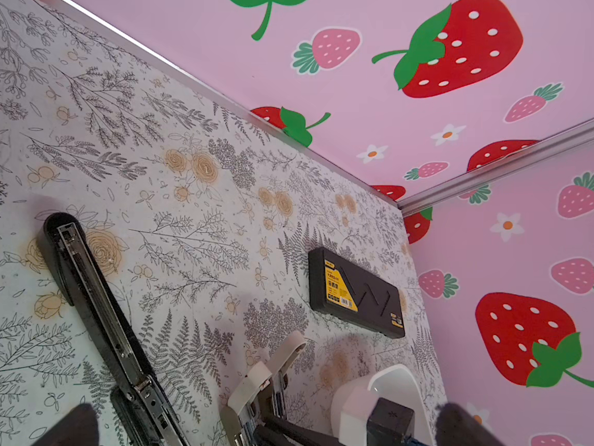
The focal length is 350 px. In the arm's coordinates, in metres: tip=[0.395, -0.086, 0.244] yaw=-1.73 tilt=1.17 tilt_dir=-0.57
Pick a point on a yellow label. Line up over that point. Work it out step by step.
Yellow label: pixel (337, 292)
Where the gripper would land: (31, 440)
Offset right in the picture ≈ 0.344 m
Offset up in the picture ≈ 0.178 m
Picture right, in the arm's axes = (cos(yaw), sin(yaw)) = (cos(-1.73), sin(-1.73)) = (-0.159, -0.987)
Picture up, in the arm's axes = (-sin(yaw), cos(yaw)) = (0.987, -0.159)
Move = offset right × picture right + offset up × picture up = 0.344 × (-0.159, -0.987) + 0.178 × (0.987, -0.159) = (0.121, -0.368) m
Target = tip + move = (0.395, -0.086) + (0.121, -0.368) = (0.516, -0.454) m
Length of the move = √(0.121² + (-0.368)²) = 0.387 m
Lined up to begin with (within 0.02 m)? 0.387 ≥ 0.02, so no
